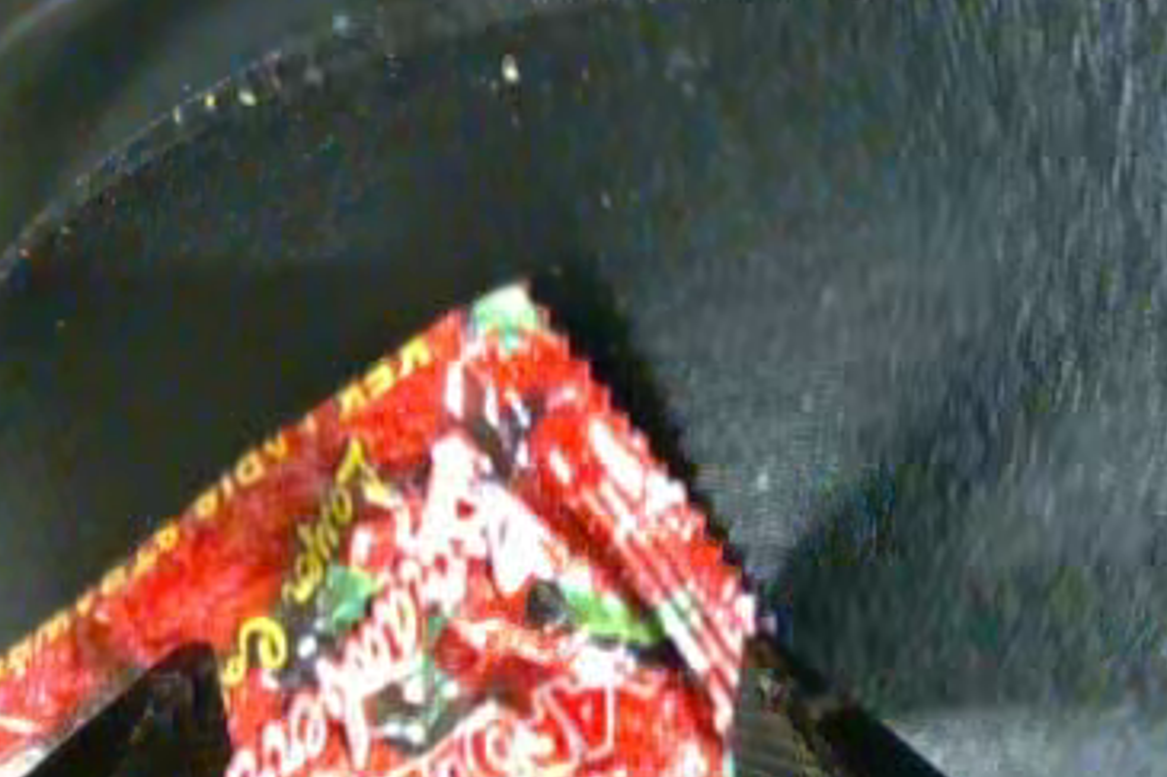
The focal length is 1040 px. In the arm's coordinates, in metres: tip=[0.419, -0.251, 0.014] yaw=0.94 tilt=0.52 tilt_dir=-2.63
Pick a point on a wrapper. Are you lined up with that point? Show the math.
Wrapper: at (420, 612)
Going straight down, the gripper lands at: (486, 685)
Offset right in the image ≈ -0.006 m
Offset up in the image ≈ 0.005 m
Image right, in the arm's axes = (cos(yaw), sin(yaw)) = (cos(0.94), sin(0.94)) = (0.590, 0.808)
Image up, in the arm's axes = (-sin(yaw), cos(yaw)) = (-0.808, 0.590)
Move = offset right × image right + offset up × image up = -0.006 × (0.590, 0.808) + 0.005 × (-0.808, 0.590) = (-0.008, -0.002) m
Target = tip + move = (0.419, -0.251) + (-0.008, -0.002) = (0.411, -0.253) m
Distance to move = √((-0.008)² + (-0.002)²) = 0.008 m
Lined up (within 0.02 m)? 0.008 < 0.02, so yes
